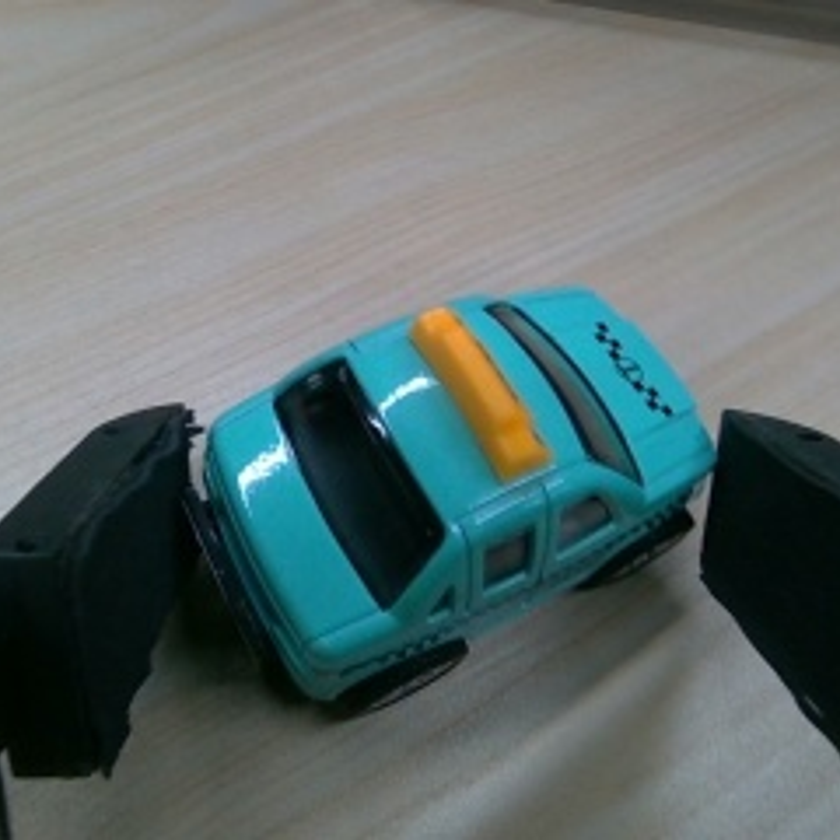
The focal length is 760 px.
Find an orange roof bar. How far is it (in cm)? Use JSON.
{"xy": [502, 421], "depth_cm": 7.5}
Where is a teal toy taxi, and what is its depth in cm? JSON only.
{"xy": [460, 474], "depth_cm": 7.5}
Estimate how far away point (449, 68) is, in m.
0.165
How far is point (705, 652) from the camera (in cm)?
10.4
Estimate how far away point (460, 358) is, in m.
0.078
